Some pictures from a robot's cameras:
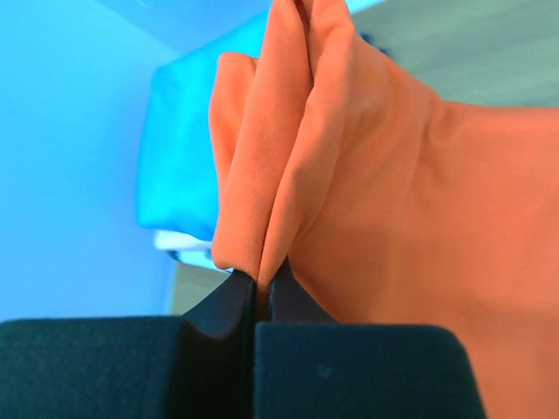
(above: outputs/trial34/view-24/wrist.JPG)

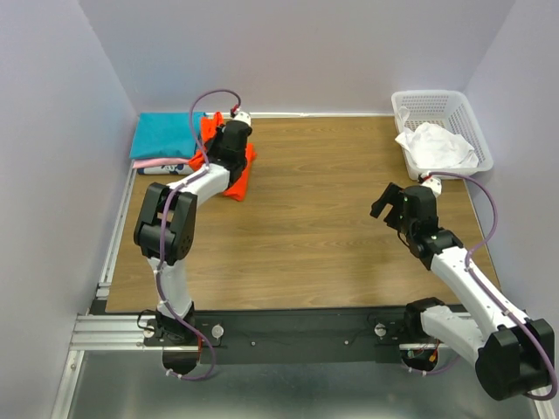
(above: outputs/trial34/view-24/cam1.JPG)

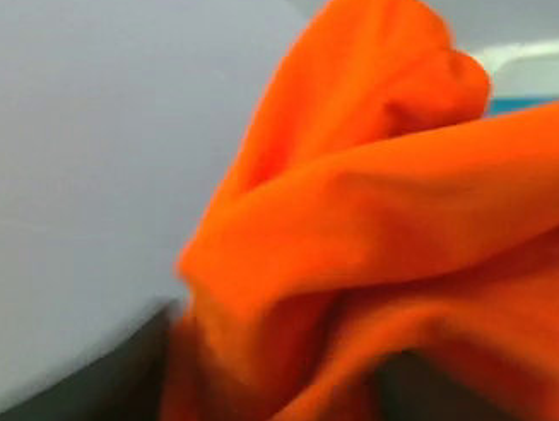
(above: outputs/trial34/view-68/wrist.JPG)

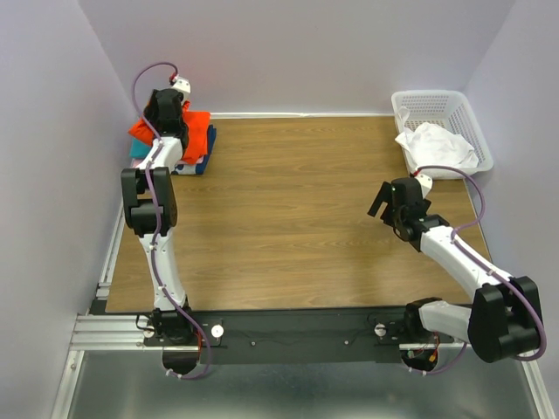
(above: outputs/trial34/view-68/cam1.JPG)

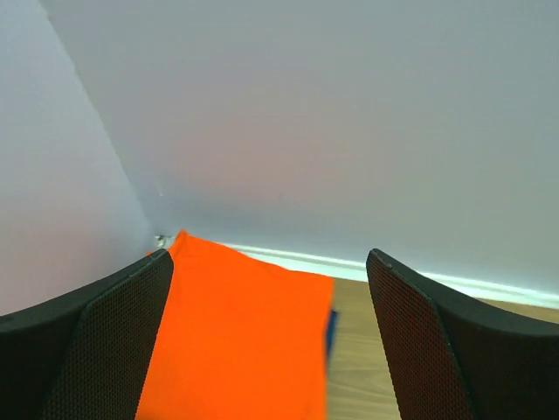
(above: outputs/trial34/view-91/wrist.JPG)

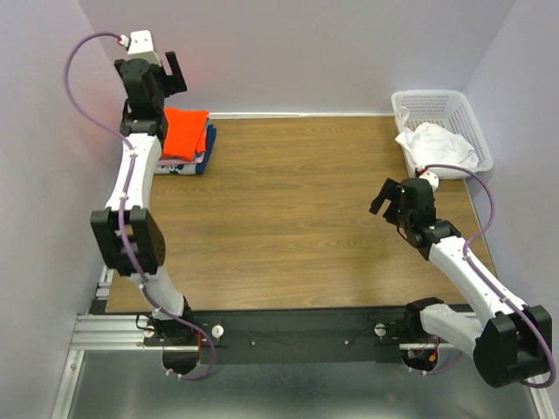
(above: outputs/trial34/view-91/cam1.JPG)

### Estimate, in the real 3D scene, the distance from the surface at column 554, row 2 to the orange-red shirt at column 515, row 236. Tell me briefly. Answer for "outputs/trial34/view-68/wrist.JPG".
approx 210 mm

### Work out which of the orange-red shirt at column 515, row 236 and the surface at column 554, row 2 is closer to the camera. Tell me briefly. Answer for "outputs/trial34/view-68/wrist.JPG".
Going with the orange-red shirt at column 515, row 236.

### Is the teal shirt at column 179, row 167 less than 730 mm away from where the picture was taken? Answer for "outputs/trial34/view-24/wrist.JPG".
yes

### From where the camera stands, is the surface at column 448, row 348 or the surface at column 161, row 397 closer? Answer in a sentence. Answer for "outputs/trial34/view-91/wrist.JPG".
The nearer one is the surface at column 448, row 348.

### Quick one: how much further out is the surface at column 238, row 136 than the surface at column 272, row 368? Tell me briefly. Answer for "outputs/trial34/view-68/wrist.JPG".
About 220 mm.

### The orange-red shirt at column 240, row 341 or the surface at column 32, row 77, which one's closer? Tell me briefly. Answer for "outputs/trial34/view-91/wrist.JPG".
Closer: the surface at column 32, row 77

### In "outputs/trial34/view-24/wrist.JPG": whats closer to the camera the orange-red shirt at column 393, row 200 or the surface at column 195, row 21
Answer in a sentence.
The orange-red shirt at column 393, row 200 sits closer.

